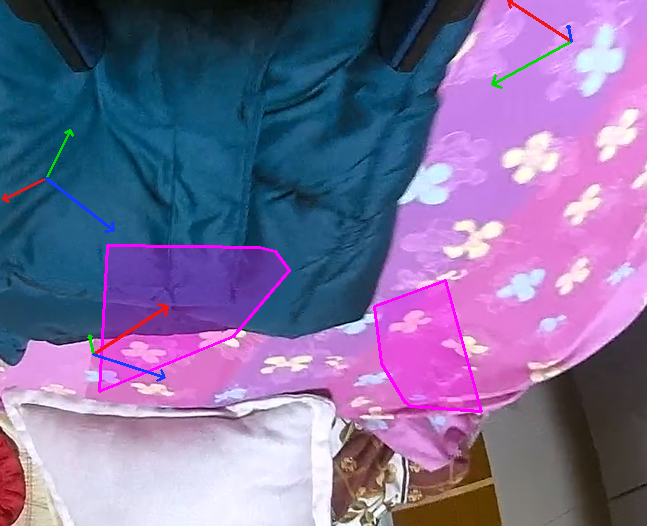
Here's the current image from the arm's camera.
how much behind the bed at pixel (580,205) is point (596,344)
~16.3 cm
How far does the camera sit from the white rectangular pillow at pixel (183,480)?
~46.6 cm
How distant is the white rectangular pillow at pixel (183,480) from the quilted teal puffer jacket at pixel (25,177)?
~46.5 cm
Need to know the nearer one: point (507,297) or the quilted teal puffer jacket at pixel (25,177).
The quilted teal puffer jacket at pixel (25,177)
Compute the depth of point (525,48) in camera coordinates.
~17.2 cm
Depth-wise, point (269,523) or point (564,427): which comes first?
Point (269,523)
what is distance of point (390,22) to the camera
~9.9 cm
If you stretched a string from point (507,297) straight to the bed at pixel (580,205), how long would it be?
~10.6 cm
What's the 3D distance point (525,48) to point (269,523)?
~56.8 cm
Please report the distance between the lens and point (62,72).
~9.2 cm
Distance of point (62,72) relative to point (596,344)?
~54.9 cm
